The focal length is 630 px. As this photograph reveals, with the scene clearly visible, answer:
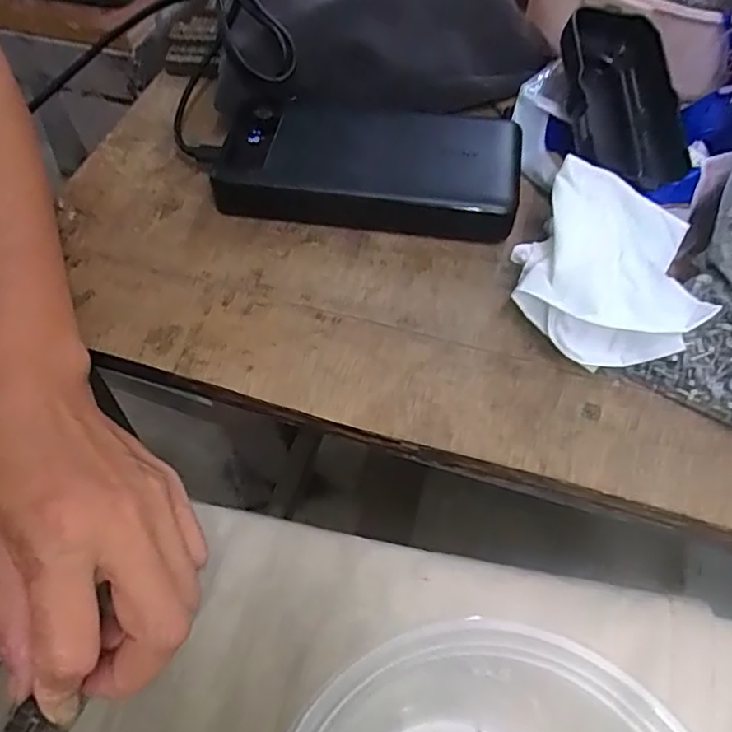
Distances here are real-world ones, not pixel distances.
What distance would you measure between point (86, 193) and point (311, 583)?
24.6cm

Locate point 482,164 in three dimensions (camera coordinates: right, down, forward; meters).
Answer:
(0.059, -0.103, 0.323)

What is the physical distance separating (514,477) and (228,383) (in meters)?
0.127

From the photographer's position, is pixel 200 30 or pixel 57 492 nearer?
pixel 57 492

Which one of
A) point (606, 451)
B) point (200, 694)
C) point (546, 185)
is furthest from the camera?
point (546, 185)

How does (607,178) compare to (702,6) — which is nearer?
(607,178)

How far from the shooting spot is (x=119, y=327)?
0.291 m

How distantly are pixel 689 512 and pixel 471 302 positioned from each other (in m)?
0.124

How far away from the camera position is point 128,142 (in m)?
0.367

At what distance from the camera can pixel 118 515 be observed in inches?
8.21

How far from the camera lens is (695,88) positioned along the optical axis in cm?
35.6

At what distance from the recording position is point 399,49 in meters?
0.370

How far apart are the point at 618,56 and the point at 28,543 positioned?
0.373 metres

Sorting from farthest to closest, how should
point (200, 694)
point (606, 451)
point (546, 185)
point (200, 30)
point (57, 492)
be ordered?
point (200, 30) → point (546, 185) → point (606, 451) → point (200, 694) → point (57, 492)

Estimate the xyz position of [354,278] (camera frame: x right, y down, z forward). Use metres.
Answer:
(-0.006, -0.043, 0.309)

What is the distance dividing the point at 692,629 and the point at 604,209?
17.2 centimetres

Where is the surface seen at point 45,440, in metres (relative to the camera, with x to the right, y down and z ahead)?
(-0.116, 0.027, 0.220)

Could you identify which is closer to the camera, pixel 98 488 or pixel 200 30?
pixel 98 488

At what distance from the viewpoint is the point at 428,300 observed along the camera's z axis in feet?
0.989

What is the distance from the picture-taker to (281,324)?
293 mm

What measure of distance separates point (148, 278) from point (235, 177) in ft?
0.225

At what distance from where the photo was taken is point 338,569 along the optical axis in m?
0.261

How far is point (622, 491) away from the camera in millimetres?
252
